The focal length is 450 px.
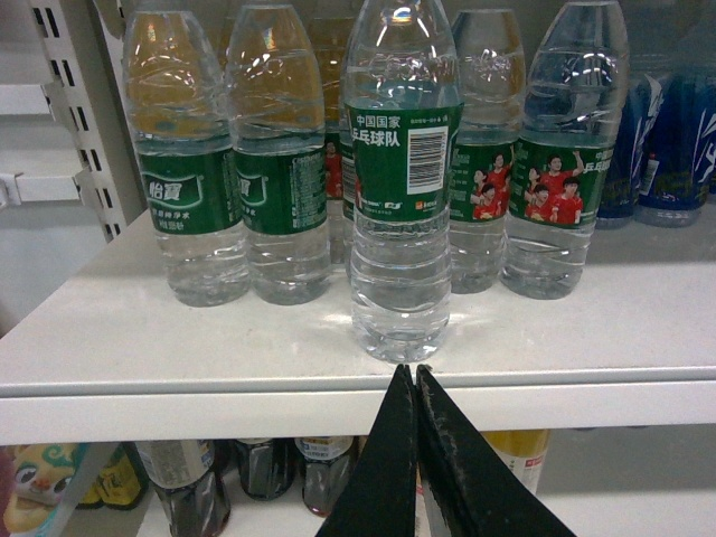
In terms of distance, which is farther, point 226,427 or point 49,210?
point 49,210

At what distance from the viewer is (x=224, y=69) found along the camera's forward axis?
11.05 inches

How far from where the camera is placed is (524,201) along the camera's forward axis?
315 mm

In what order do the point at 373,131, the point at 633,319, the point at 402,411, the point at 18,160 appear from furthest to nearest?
the point at 18,160, the point at 633,319, the point at 373,131, the point at 402,411

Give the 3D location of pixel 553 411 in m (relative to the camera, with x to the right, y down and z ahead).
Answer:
(0.115, 0.081, 0.274)

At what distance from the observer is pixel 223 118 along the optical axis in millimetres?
286

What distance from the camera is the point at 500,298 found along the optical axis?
0.346 meters

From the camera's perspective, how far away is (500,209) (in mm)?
320

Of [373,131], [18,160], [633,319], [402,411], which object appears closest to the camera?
[402,411]

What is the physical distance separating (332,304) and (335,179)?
3.80 inches

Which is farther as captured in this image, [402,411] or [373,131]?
[373,131]

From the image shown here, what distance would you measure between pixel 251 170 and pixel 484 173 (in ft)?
0.508

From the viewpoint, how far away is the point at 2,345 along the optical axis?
0.303 metres

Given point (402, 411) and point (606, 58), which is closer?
point (402, 411)

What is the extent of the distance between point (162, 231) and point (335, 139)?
139 millimetres

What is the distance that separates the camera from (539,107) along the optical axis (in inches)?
11.29

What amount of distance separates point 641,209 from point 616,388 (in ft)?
0.921

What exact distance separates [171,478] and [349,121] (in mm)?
371

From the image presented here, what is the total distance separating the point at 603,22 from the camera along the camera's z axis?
0.262 m

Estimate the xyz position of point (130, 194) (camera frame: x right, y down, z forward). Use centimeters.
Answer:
(-31.4, -11.4, 58.9)

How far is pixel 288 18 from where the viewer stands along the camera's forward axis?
10.35 inches

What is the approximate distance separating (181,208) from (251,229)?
4.7 centimetres

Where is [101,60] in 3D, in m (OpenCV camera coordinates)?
(-0.309, -0.256, 0.515)
